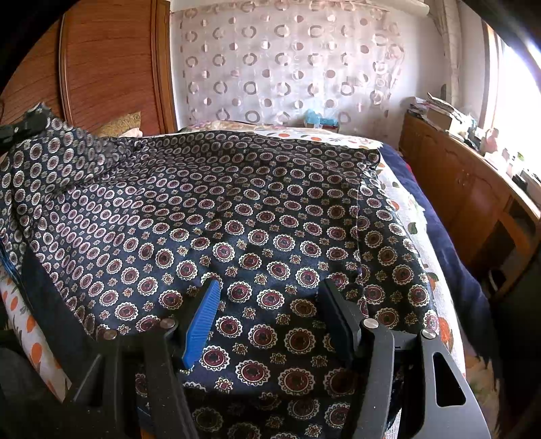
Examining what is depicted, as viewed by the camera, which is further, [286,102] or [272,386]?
[286,102]

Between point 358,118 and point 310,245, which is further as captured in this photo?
point 358,118

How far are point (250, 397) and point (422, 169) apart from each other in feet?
6.043

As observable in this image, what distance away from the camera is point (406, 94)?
1369mm

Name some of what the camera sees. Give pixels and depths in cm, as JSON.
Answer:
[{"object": "garment", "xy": [237, 203], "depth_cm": 20.4}]

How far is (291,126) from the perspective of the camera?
74.87 inches

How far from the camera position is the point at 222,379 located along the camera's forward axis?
0.092 metres

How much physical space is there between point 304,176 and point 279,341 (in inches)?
6.89

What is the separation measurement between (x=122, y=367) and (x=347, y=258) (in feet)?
0.514

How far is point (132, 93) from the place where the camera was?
82.3cm

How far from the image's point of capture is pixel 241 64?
153.6cm

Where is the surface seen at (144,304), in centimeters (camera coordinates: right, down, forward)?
(-8.7, 5.1, 12.4)

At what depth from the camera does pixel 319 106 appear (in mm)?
1725

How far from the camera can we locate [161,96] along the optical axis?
3.475ft

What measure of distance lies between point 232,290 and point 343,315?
78 mm

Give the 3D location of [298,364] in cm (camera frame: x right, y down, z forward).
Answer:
(1.6, 7.4, 10.0)

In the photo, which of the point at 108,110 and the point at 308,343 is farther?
the point at 108,110

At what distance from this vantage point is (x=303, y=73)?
1528 millimetres
